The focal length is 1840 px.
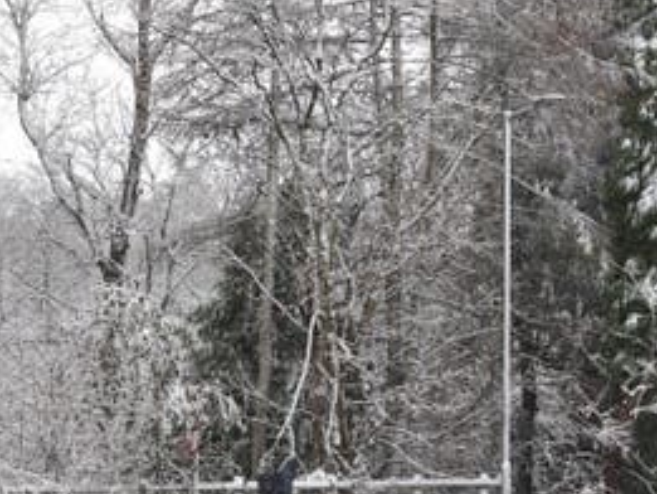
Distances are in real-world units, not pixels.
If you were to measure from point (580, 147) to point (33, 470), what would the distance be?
1398cm

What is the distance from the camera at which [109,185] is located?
3977 cm

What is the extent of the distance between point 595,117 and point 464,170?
3.55 meters

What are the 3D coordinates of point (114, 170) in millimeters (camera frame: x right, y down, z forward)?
(-4622, -1658, 39736)

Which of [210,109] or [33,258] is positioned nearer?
[210,109]

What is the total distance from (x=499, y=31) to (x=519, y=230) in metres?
4.83

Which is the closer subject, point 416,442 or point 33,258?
point 416,442

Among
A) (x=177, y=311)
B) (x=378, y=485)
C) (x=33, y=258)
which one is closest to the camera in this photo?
(x=378, y=485)

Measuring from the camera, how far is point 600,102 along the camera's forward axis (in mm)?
38835

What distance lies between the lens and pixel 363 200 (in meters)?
36.8

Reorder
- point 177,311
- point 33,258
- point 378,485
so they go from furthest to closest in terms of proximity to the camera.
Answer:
point 33,258, point 177,311, point 378,485

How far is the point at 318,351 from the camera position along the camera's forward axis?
35735 millimetres

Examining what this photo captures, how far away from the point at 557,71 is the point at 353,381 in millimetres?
7822

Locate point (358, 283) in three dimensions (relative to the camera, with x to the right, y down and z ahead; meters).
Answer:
(0.59, 0.71, 35.86)

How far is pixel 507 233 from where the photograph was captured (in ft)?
111

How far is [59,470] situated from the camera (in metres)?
35.0

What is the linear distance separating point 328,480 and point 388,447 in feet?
10.4

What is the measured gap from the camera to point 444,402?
130 feet

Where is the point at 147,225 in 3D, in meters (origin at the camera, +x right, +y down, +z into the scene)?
(-4.05, -0.48, 41.09)

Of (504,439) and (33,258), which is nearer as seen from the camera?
(504,439)

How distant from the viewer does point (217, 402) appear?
37509 mm

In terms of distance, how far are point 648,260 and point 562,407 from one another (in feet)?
13.4

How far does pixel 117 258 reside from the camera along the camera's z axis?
39.5 metres
